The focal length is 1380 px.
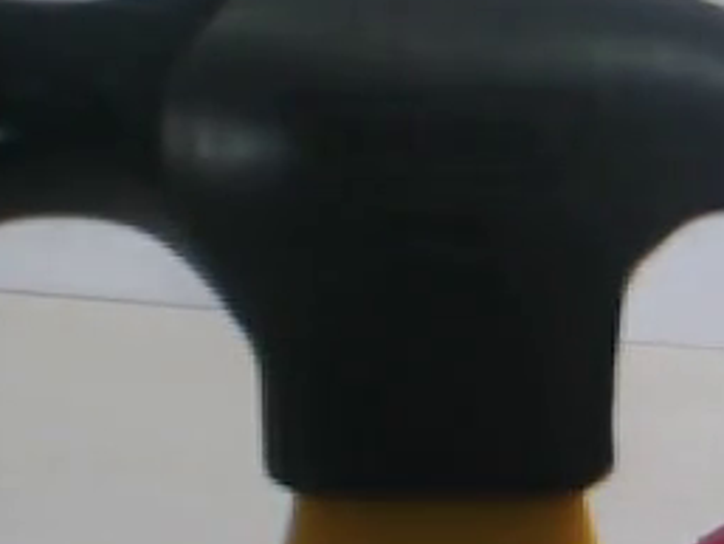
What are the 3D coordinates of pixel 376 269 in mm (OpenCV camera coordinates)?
(1, 0, 90)

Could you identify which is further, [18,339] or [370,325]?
[18,339]

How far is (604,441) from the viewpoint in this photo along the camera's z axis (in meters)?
0.10

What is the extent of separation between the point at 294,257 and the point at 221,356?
0.47m

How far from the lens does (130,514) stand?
0.47 meters

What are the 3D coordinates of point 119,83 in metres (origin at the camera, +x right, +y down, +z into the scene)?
(-0.015, -0.012, 0.090)

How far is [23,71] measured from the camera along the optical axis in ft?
0.30

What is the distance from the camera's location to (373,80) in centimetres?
8.7

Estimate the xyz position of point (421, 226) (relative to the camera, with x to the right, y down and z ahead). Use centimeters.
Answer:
(0.4, -0.3, 8.9)

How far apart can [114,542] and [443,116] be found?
0.40 m

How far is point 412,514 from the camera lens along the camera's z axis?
9.6 cm

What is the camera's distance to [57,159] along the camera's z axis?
0.301 feet

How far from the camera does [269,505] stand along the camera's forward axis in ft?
1.64

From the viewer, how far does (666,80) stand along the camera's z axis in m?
0.09

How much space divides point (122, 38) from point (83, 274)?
18.59 inches

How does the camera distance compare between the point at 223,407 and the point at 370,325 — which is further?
the point at 223,407

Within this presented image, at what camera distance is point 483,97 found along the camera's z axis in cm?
8.7
